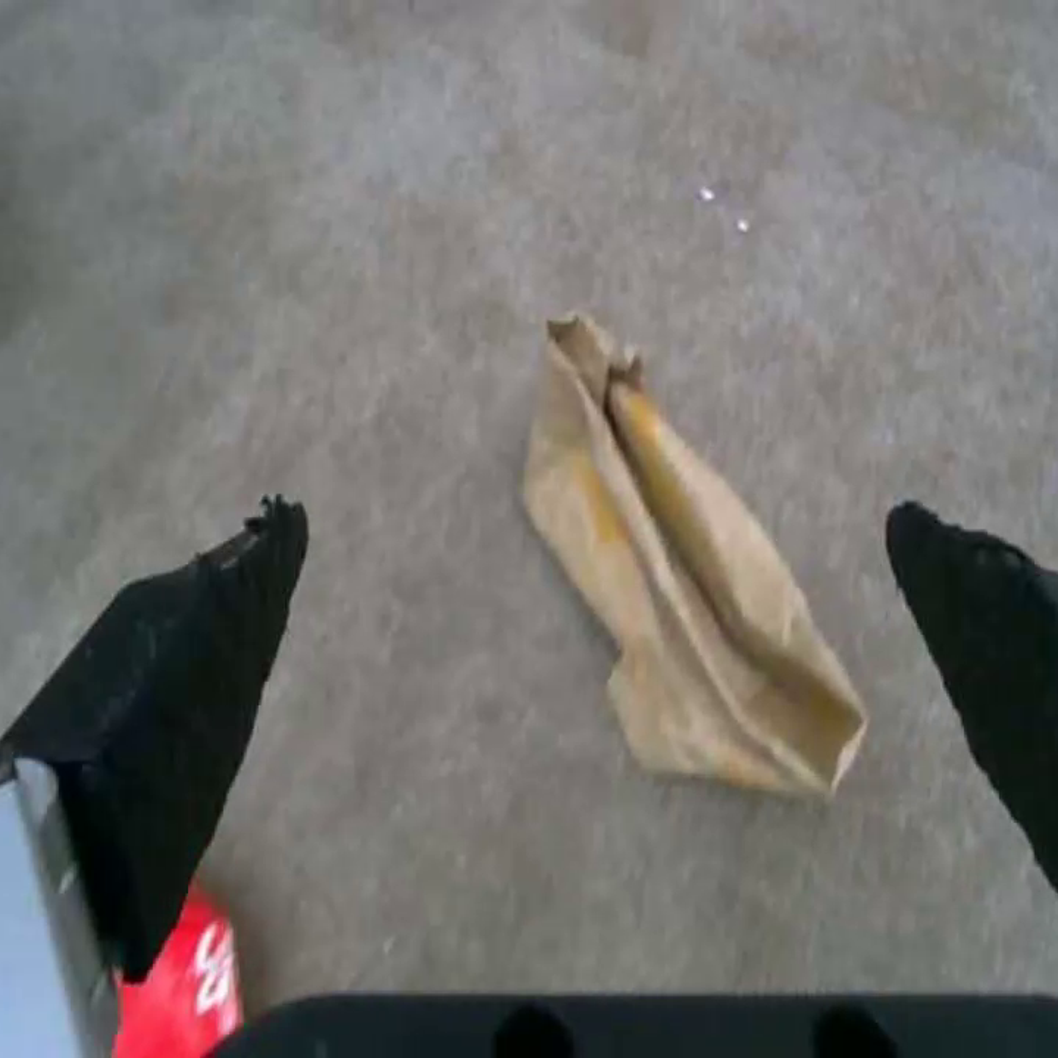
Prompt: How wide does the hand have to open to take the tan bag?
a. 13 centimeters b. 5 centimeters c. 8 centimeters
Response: c.

